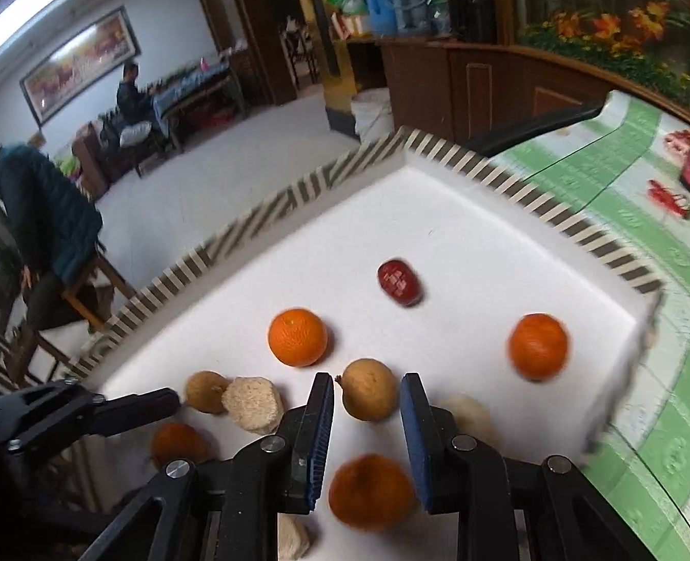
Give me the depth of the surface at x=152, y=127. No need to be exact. 283 centimeters
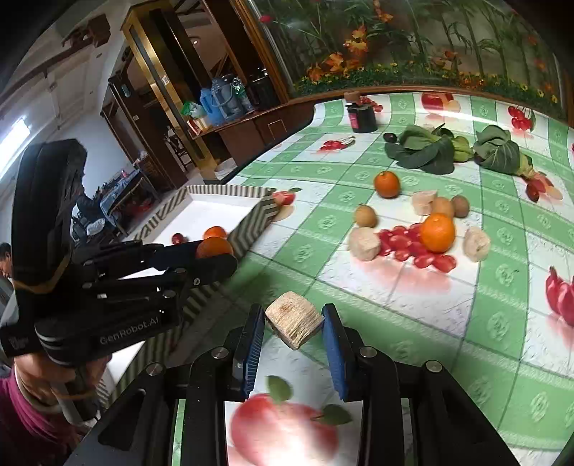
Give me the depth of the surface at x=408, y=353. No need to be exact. 13 centimeters
